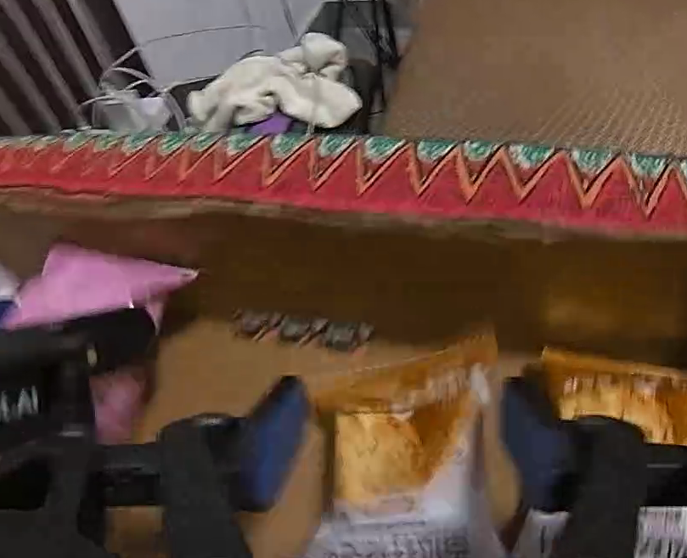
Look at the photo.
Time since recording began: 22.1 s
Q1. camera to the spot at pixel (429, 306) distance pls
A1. 19.6 cm

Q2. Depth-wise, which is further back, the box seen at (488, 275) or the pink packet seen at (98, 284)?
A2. the pink packet

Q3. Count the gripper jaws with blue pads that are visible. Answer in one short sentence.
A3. There are two gripper jaws with blue pads.

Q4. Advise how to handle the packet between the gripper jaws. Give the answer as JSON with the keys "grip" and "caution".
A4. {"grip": "close the jaws gently on both sides of the packet", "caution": "avoid squeezing hard, as the wrapper may tear or the contents may be crushed"}

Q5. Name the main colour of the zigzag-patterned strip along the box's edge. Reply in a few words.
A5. Mostly red

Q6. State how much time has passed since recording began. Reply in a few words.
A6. 22.1 seconds

